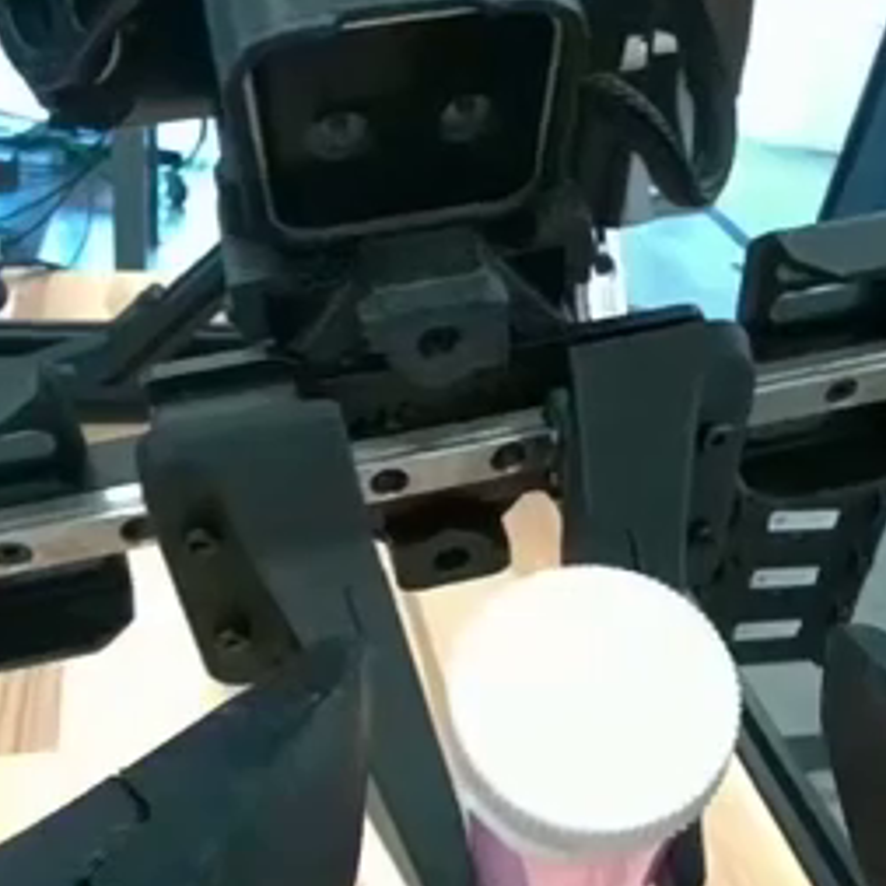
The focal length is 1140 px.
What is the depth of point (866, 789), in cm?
9.6
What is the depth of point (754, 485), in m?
0.22
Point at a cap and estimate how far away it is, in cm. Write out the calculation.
Position in the image: (583, 702)
Opposite edges: (450, 712), (737, 712)
Span in the image = 737 − 450 = 287 px
Actual span ≈ 2.6 cm
Depth = focal length × actual span ÷ span in the image = 1140 × 2.6 ÷ 287 = 10.3 cm
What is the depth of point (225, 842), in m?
0.07
